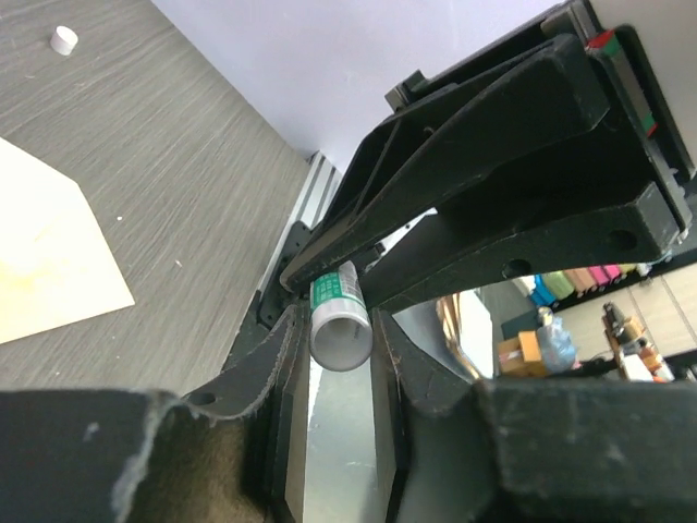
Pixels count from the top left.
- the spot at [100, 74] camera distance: 19.3 in
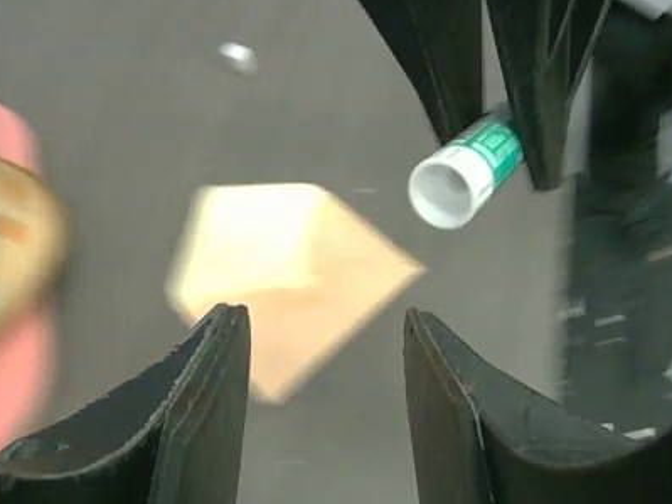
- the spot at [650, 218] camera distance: 20.9 in
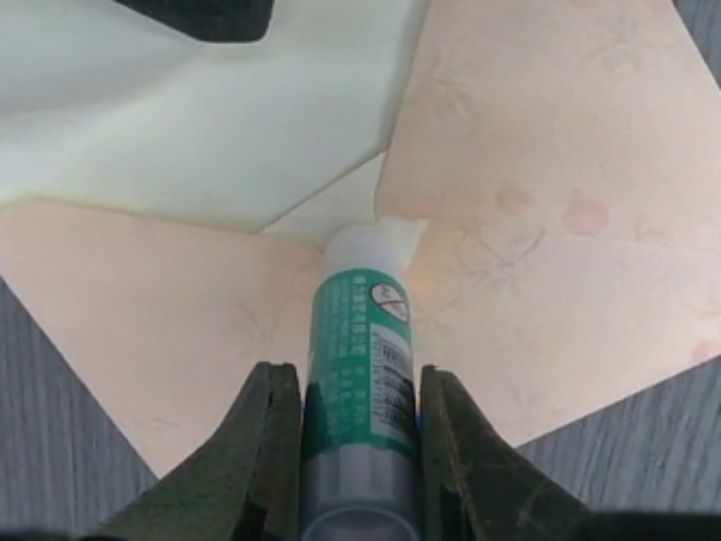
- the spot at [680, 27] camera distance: 6.2 in
